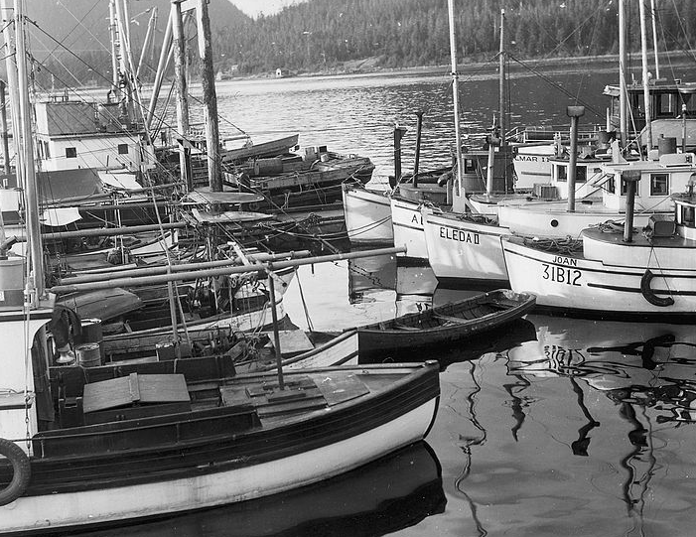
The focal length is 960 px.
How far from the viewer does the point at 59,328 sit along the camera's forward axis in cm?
1840

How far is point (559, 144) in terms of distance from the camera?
41.1 metres

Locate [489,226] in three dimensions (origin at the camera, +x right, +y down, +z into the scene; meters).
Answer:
(4.86, -1.43, 32.81)

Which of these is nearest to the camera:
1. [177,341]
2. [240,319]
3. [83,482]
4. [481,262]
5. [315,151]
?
[83,482]

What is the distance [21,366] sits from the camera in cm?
1579

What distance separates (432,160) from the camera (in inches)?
3011

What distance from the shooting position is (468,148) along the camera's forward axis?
5142 centimetres

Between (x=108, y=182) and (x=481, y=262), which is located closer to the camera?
(x=481, y=262)

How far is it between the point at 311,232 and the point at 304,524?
2935 cm

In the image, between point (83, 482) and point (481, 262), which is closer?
point (83, 482)

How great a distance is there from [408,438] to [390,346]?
5.95 metres

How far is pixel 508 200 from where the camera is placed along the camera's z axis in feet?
117

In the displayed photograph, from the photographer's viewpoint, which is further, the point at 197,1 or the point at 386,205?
the point at 386,205

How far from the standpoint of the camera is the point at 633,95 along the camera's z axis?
1732 inches

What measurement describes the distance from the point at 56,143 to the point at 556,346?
89.2 ft

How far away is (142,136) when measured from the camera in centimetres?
4699

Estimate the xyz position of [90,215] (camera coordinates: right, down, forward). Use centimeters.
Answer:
(-966, -198, 3575)

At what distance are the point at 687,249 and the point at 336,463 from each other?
45.2 feet

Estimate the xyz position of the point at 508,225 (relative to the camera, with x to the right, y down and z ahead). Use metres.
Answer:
(5.56, -1.48, 33.10)

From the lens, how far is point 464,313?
91.8ft

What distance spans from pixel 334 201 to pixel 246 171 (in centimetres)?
548

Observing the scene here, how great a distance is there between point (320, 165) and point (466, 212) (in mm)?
19504

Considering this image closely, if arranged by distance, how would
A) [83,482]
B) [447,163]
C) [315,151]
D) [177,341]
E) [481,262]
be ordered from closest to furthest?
1. [83,482]
2. [177,341]
3. [481,262]
4. [315,151]
5. [447,163]
